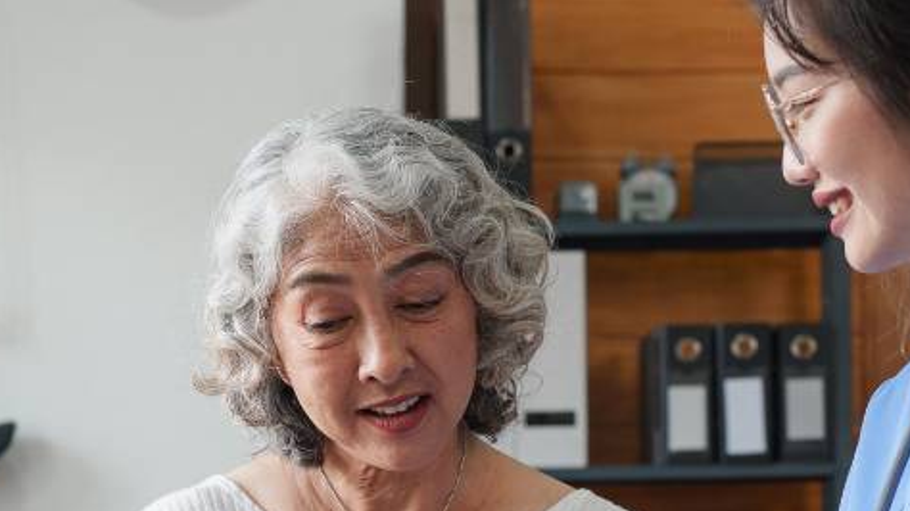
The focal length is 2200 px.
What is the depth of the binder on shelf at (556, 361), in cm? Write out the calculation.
Edges: (552, 252), (551, 471)
True span: about 34.1 cm
Apparent span = sqrt((552 - 551)^2 + (471 - 252)^2) = 219 px
Depth = focal length * true span / apparent span = 2200 * 34.1 / 219 = 342.6 cm
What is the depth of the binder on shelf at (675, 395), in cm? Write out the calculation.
Edges: (679, 325), (681, 464)
True span: about 21.6 cm
Apparent span = sqrt((681 - 679)^2 + (464 - 325)^2) = 139 px
Depth = focal length * true span / apparent span = 2200 * 21.6 / 139 = 341.9 cm
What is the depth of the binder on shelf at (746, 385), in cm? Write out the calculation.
Edges: (744, 324), (747, 461)
True span: about 21.3 cm
Apparent span = sqrt((747 - 744)^2 + (461 - 324)^2) = 137 px
Depth = focal length * true span / apparent span = 2200 * 21.3 / 137 = 342.0 cm
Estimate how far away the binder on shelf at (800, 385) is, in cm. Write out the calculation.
Edges: (802, 324), (804, 461)
True span: about 21.3 cm
Apparent span = sqrt((804 - 802)^2 + (461 - 324)^2) = 137 px
Depth = focal length * true span / apparent span = 2200 * 21.3 / 137 = 342.0 cm
